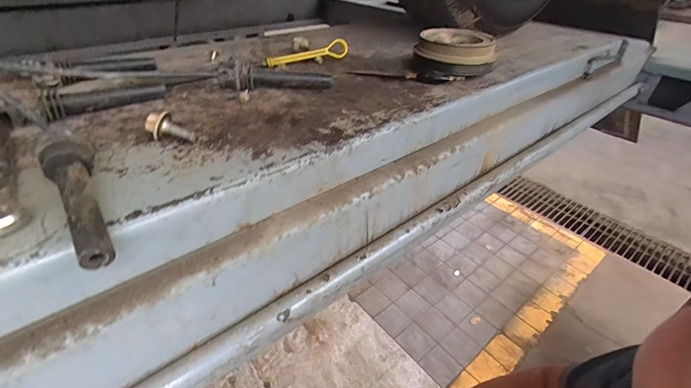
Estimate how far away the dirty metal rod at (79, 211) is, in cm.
24.8
